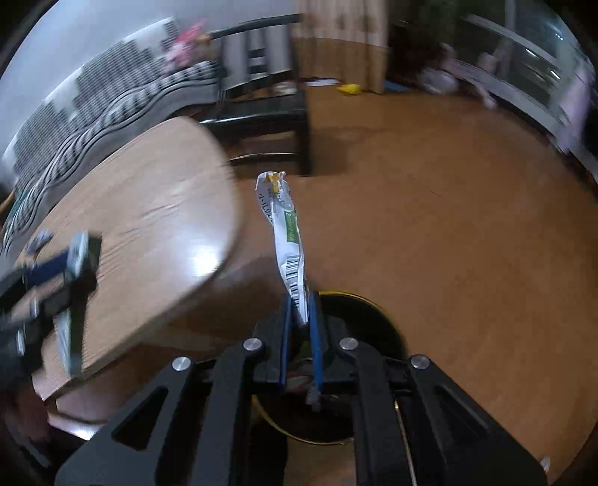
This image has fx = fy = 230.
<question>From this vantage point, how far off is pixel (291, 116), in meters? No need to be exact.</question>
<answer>0.71 meters</answer>
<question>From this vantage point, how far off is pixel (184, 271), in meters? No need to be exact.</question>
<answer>0.18 meters</answer>
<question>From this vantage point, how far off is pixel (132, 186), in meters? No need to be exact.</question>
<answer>0.28 meters</answer>
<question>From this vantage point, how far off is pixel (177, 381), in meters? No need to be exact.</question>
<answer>0.05 meters</answer>
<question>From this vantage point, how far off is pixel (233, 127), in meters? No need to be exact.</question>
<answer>0.75 meters</answer>
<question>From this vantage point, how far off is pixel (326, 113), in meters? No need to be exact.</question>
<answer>1.18 meters</answer>
